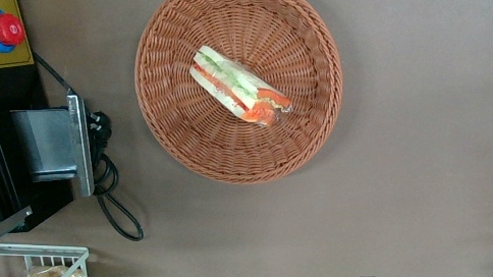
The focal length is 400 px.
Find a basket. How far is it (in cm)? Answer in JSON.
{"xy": [277, 13], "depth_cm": 55.8}
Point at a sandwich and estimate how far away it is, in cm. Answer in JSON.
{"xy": [237, 87], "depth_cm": 49.3}
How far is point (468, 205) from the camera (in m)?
0.647
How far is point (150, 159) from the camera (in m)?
0.651
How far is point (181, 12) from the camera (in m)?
0.548
